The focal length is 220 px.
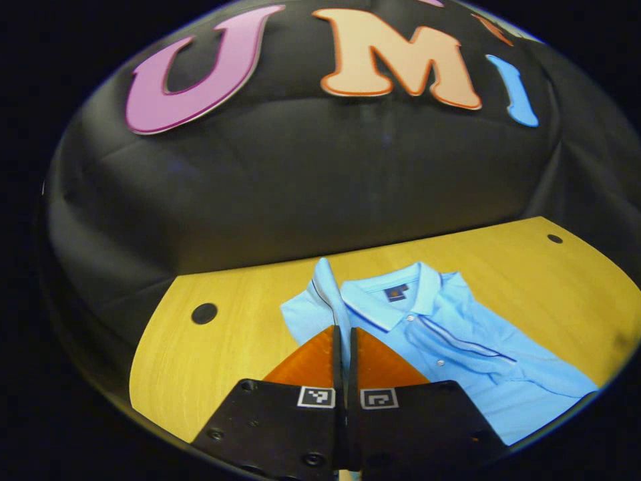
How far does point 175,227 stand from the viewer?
0.34 meters

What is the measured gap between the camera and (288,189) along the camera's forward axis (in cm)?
33.5

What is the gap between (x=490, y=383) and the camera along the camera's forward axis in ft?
0.39

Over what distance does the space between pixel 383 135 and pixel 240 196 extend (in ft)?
0.85

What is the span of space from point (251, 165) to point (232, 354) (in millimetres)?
313

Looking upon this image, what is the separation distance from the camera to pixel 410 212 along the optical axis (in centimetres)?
37.6

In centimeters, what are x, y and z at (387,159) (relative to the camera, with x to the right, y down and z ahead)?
(10.7, -15.4, 31.8)

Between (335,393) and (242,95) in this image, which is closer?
(335,393)

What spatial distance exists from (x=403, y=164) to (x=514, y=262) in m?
0.30

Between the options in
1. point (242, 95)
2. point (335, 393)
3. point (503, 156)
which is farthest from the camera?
point (503, 156)

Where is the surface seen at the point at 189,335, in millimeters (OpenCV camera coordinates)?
(-219, 168, 264)

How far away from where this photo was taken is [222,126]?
0.876 feet

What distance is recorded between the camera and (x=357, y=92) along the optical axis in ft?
0.83

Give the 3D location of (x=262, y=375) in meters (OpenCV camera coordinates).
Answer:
(-0.077, 0.180, 0.201)

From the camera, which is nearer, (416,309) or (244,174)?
(416,309)

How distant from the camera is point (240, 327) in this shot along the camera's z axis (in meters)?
0.28

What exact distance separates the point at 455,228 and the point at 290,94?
1.454 feet

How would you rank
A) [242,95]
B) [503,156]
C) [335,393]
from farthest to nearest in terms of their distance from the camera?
[503,156], [242,95], [335,393]

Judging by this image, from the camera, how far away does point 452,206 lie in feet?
1.23

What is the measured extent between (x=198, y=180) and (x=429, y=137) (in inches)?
15.81

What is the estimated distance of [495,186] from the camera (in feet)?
1.15

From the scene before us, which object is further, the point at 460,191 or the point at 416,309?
the point at 460,191

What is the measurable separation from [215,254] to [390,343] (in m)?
0.35
